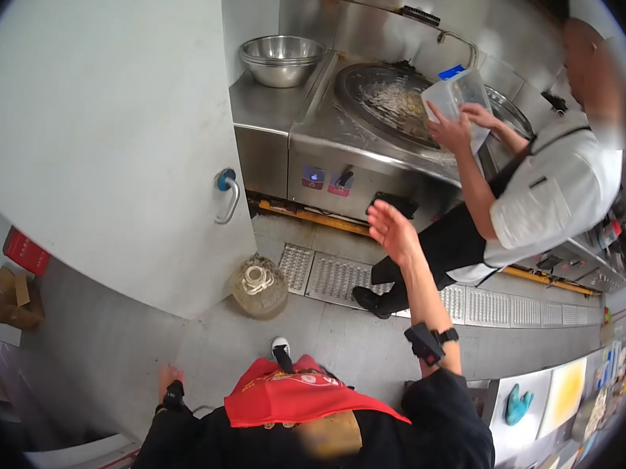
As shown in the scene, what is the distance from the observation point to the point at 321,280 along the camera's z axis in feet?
4.89

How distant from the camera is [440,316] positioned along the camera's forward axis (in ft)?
1.17

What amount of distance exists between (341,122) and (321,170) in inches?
9.98

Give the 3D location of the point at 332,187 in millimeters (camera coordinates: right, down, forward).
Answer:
(93, -220, 1119)

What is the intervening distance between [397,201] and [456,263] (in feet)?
1.42

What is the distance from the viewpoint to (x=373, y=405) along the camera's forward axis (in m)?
0.23

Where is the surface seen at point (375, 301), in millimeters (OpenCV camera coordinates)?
(384, 416, 1418)

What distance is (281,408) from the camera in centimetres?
22.5

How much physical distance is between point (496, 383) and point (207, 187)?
1114 millimetres

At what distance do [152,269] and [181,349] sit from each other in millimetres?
978

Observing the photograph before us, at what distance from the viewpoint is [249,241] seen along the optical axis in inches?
40.51

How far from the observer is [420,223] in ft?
3.68

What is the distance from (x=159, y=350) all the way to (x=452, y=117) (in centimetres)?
193.8

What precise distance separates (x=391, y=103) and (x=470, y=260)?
85.9 cm

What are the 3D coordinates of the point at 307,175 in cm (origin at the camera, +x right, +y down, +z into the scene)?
(-2.5, -27.6, 110.1)

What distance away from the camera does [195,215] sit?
24.52 inches

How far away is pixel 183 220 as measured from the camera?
1.968 feet

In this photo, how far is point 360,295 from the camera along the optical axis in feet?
4.79
